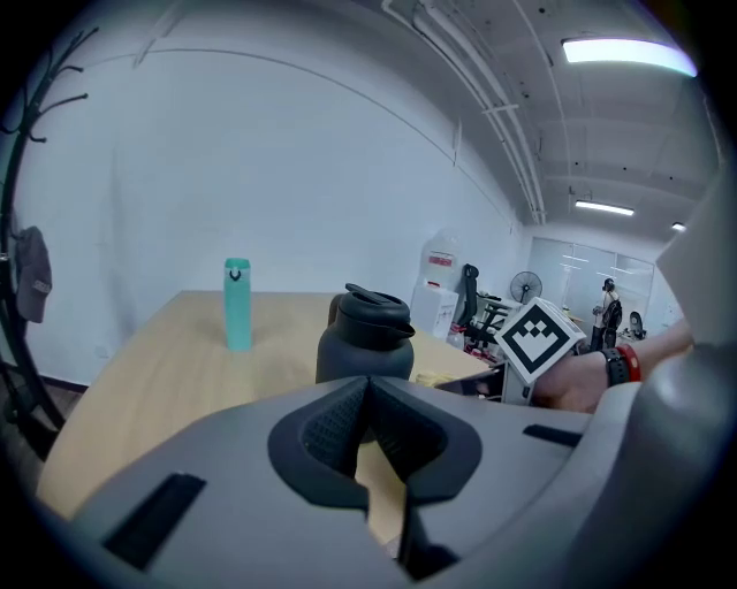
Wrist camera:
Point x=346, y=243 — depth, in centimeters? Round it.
Approximately 110 cm.
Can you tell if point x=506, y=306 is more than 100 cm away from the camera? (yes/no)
yes
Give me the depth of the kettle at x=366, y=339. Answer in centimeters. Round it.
The depth is 20 cm.
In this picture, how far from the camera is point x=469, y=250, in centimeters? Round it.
Close to 203 cm.
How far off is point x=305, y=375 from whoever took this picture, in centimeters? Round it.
It's about 35 cm away.
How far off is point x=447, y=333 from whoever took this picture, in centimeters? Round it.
Roughly 157 cm.
